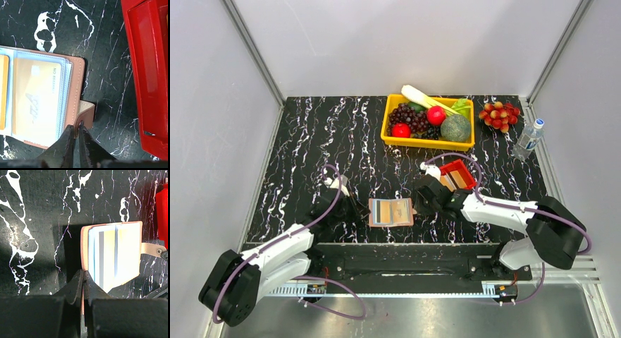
The side offset from the fingertips to the small red tray at column 152, row 87 works out to 2.0 inches right.
The approach-axis offset between the TCP and the small red tray at column 152, row 87 is 0.4 inches.
